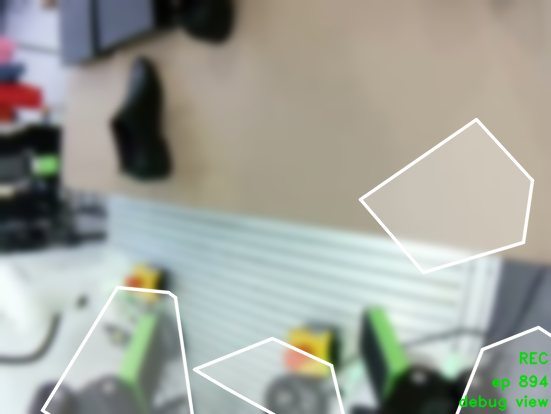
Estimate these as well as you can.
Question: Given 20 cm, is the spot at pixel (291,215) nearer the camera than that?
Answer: no

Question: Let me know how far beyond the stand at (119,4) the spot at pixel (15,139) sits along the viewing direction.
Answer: about 102.6 cm

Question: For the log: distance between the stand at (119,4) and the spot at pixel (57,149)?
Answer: about 163.2 cm

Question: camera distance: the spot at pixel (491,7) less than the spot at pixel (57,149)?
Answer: yes

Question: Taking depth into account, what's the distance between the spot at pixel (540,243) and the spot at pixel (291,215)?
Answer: about 34.1 cm

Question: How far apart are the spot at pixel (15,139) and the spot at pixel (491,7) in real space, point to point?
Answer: about 217.7 cm

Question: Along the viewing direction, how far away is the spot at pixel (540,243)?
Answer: about 34.7 cm

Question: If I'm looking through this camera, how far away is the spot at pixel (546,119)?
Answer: about 33.5 cm

